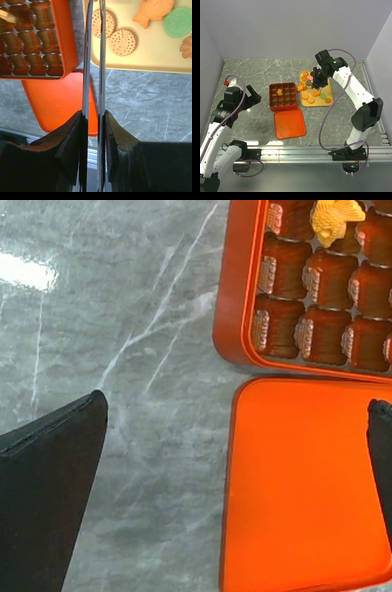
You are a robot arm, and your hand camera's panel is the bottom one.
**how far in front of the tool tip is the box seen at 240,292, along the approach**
Roughly 15.0 centimeters ahead of the tips.

